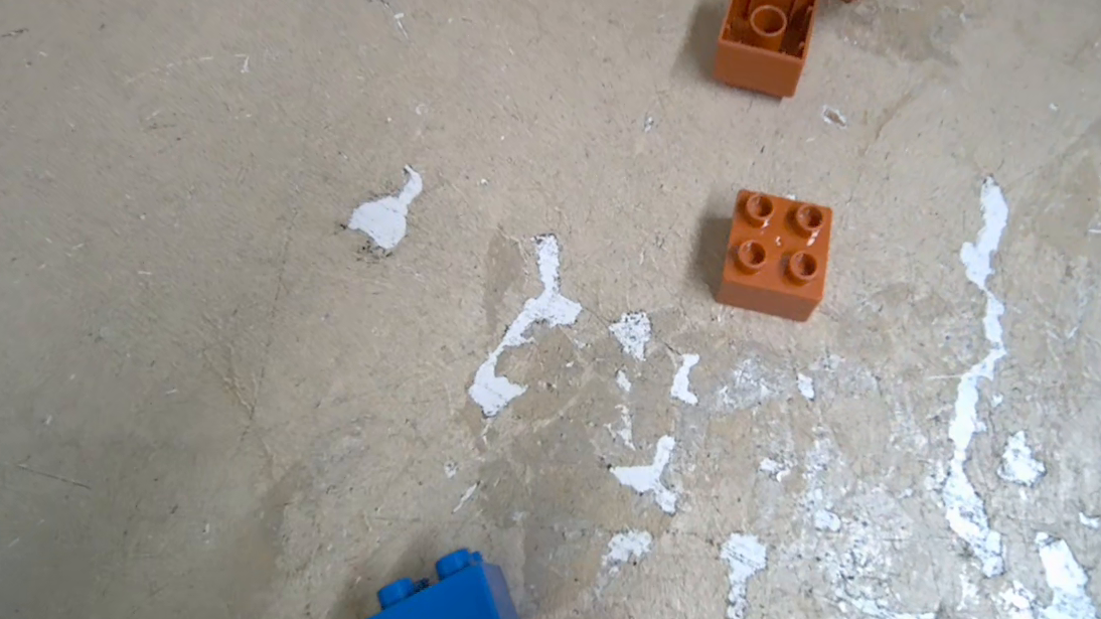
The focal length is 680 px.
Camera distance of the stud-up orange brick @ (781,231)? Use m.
0.220 meters
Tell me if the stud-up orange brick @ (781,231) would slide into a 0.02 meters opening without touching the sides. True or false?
false
